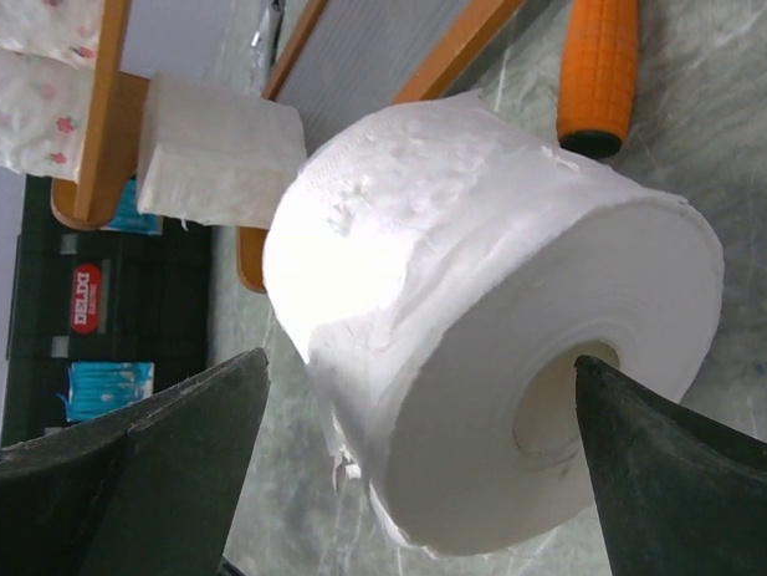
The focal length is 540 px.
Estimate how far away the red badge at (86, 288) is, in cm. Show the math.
Physical span ~ 8.3 cm
Endpoints: (84, 334), (88, 263)
Apparent span = sqrt((88 - 84)**2 + (334 - 263)**2) = 71 px
Distance = focal length * physical span / apparent span = 540 * 8.3 / 71 = 63.1 cm
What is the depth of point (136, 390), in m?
0.62
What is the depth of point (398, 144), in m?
0.15
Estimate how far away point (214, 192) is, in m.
0.39
